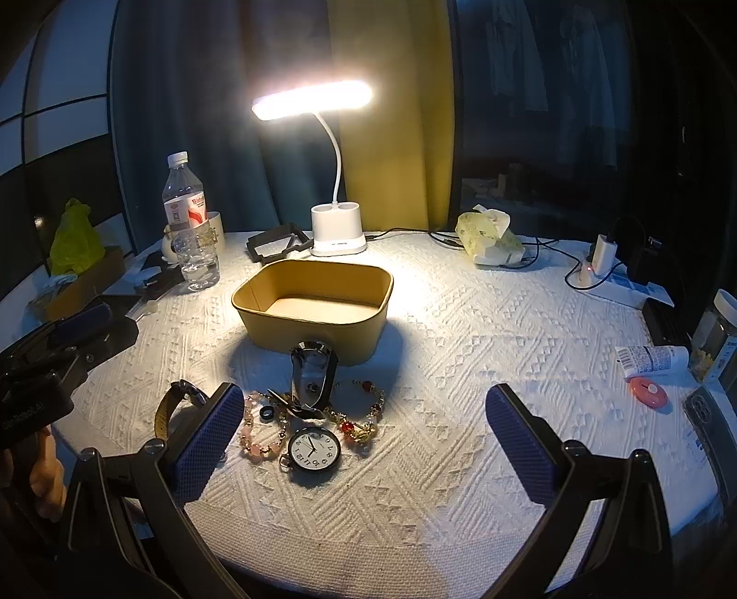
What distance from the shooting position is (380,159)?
0.482 metres

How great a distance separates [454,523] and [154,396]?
300mm

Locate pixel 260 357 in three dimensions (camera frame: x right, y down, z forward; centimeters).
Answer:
(-11.2, 5.5, 28.4)

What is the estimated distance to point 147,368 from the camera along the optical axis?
0.261 meters

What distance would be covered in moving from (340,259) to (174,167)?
317 mm

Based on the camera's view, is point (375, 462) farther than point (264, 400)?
No

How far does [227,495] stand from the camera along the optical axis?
0.156 meters

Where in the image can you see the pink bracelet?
(260,433)

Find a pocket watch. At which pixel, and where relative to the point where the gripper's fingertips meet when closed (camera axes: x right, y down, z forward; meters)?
(314, 449), offset (-0.039, 0.071, 0.060)

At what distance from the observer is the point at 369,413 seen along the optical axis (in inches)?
8.74

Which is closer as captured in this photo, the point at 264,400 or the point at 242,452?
the point at 242,452

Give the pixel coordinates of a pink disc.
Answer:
[650,392]

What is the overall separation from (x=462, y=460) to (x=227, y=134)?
2.248 feet

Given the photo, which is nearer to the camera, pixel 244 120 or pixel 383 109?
pixel 383 109

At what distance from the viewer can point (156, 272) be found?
44.2 centimetres

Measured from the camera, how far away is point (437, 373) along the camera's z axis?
10.01 inches

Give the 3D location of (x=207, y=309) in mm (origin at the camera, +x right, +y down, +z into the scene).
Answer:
(-227, 7, 360)

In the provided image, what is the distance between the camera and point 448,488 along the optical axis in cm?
16.1

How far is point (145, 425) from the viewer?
19.6cm

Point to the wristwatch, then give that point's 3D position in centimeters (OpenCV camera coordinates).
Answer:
(177, 406), at (-18.5, 9.9, 22.1)

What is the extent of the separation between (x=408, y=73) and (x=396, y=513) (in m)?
0.571

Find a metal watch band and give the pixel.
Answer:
[311, 373]
